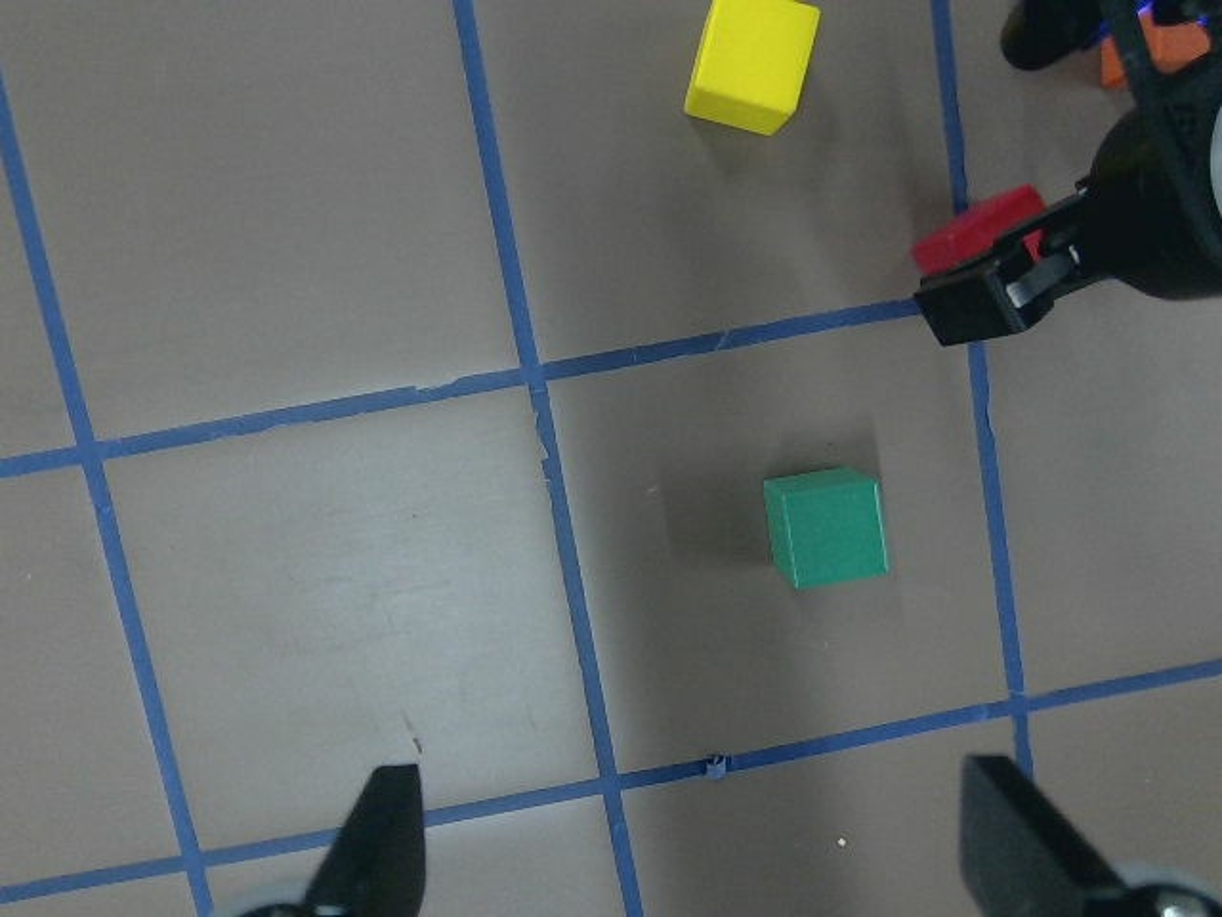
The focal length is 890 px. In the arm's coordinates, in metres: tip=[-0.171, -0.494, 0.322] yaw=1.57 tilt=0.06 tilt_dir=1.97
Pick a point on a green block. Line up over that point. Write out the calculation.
Green block: pixel (825, 514)
Going straight down, the gripper lands at: (612, 513)
Gap right in the picture ≈ 0.105 m
Gap up in the picture ≈ 0.003 m
Picture right, in the arm's axes = (cos(yaw), sin(yaw)) = (cos(1.57), sin(1.57)) = (0.001, 1.000)
Picture up, in the arm's axes = (-sin(yaw), cos(yaw)) = (-1.000, 0.001)
Move = gap right * picture right + gap up * picture up = 0.105 * (0.001, 1.000) + 0.003 * (-1.000, 0.001) = (-0.003, 0.105) m
Goal = tip + move = (-0.171, -0.494) + (-0.003, 0.105) = (-0.174, -0.389) m
Distance to move = sqrt((-0.003)^2 + 0.105^2) = 0.105 m
Lined up before moving (within 0.02 m)? 0.105 >= 0.02, so no
